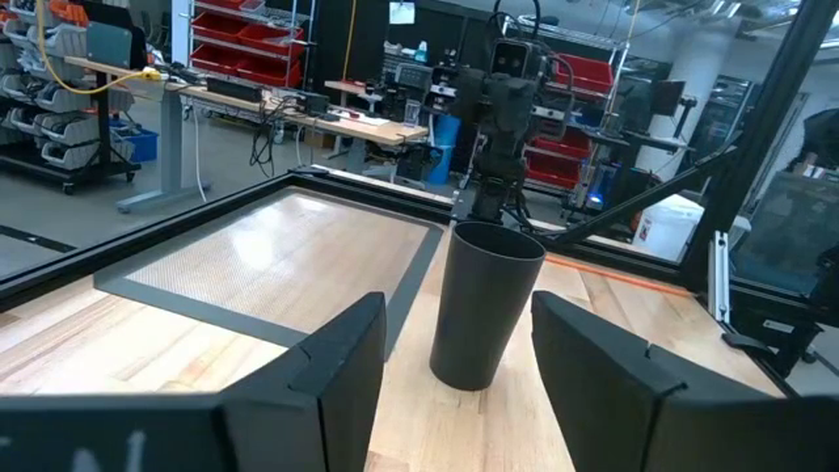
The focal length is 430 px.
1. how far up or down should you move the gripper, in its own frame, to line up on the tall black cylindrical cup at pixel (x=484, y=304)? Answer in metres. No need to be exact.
The gripper's vertical error to the tall black cylindrical cup at pixel (x=484, y=304), expressed in its own frame, is 0.10 m down.
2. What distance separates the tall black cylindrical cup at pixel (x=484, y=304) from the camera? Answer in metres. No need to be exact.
The tall black cylindrical cup at pixel (x=484, y=304) sits 0.33 m from the camera.
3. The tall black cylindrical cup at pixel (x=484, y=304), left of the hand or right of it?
To line up with the tall black cylindrical cup at pixel (x=484, y=304), the gripper must shift right.
